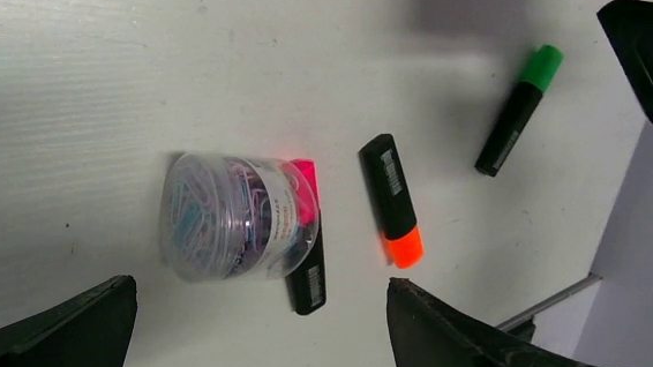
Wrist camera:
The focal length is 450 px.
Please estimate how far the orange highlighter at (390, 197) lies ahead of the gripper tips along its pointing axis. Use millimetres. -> Approx. 129 millimetres.
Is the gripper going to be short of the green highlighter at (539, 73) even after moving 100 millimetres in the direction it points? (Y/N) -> Y.
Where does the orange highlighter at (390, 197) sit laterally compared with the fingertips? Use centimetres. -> Right: 8.1 centimetres.
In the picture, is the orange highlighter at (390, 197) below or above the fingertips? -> Above.
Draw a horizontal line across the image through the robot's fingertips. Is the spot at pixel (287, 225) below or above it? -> Above.
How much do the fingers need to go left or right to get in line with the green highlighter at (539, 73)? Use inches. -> Right: 8.2 inches.
